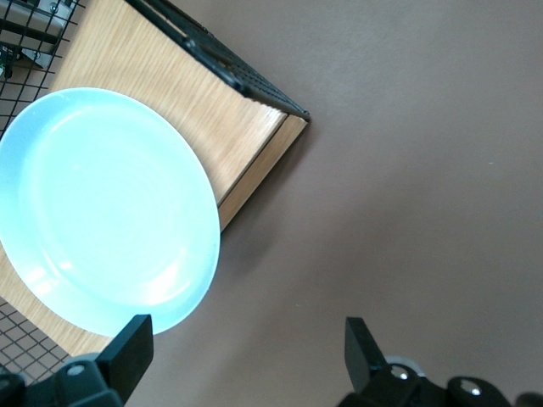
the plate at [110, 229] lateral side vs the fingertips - Left
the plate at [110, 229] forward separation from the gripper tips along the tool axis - 0.09 m
